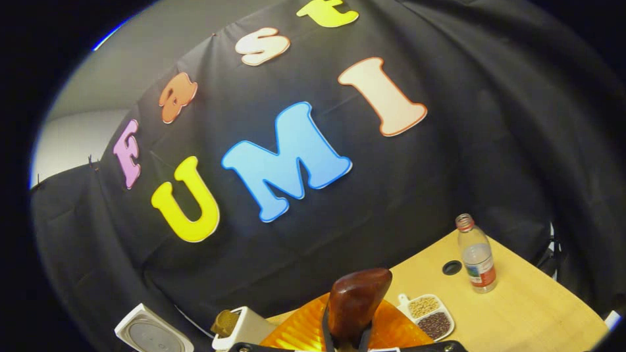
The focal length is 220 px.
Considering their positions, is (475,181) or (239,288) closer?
(475,181)

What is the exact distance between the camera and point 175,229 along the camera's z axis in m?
0.695

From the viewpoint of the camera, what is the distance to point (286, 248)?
2.146 ft

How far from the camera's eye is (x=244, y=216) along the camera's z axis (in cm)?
67.0

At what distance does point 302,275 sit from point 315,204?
0.293 metres

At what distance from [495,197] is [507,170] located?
11.1cm

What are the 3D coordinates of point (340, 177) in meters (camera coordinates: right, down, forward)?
(0.081, 0.006, 0.617)

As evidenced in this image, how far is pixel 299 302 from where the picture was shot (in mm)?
660

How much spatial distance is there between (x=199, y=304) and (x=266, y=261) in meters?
0.482

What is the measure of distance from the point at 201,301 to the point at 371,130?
1.037 m

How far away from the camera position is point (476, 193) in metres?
0.527

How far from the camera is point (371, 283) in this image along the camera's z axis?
0.247 ft

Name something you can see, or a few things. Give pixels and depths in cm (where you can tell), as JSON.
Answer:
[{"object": "rice cooker", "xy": [161, 348]}, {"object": "wooden spoon", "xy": [352, 302], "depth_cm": 7.3}, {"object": "bottle", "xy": [476, 262], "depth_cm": 24.4}, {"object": "divided tray", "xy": [429, 315], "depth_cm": 28.4}, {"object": "chopstick holder", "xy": [240, 328], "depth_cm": 40.4}]

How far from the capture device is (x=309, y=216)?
637 mm

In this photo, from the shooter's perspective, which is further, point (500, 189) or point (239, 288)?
point (239, 288)

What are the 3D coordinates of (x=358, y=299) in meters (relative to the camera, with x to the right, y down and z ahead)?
(0.018, 0.059, 0.073)

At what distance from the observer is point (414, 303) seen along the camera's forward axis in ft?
1.133
